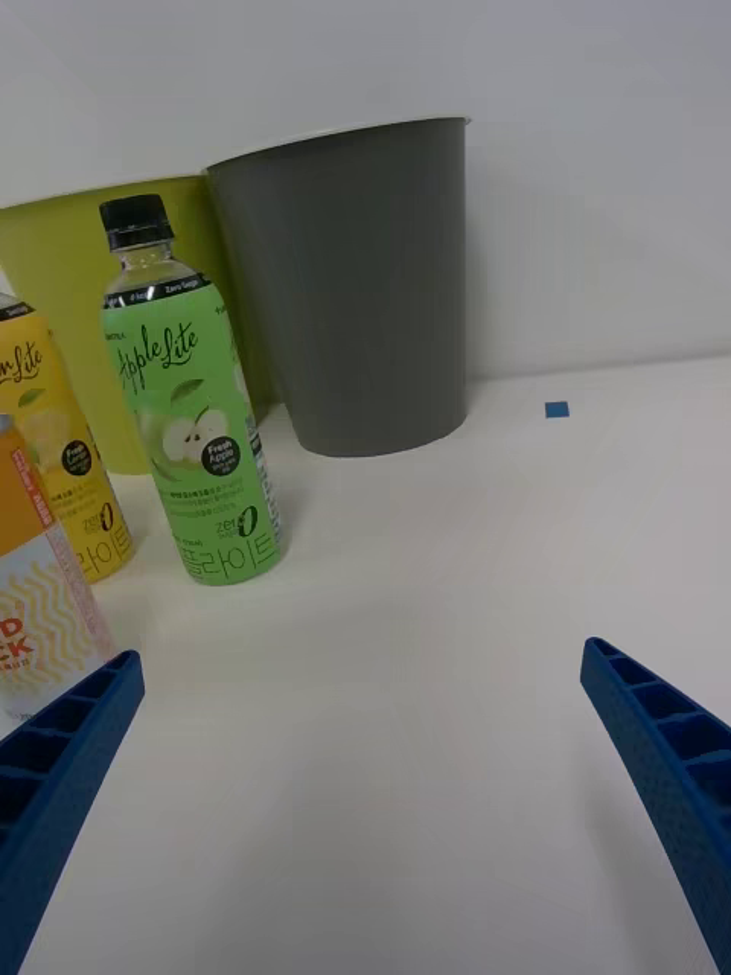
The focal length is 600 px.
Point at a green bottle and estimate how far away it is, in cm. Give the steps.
Position in the image: (174, 351)
Edge pixels: (133, 197), (232, 581)
Size in the image = √((232 - 133)² + (581 - 197)²) = 397 px
Physical size ≈ 20.3 cm
Distance from the camera = focal length · physical size / size in the image = 600 · 20.3 / 397 = 30.7 cm
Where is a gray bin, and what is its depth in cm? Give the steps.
Position in the image: (357, 276)
Edge pixels: (335, 135), (391, 451)
Size in the image = √((391 - 335)² + (451 - 135)²) = 321 px
Physical size ≈ 22.3 cm
Distance from the camera = focal length · physical size / size in the image = 600 · 22.3 / 321 = 41.7 cm
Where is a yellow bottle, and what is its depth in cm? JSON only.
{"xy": [34, 384], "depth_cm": 32.5}
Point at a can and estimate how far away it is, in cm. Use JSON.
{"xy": [52, 628], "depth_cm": 24.7}
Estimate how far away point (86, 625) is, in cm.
26.1
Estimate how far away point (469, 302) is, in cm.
58.4
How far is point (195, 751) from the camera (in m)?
0.239
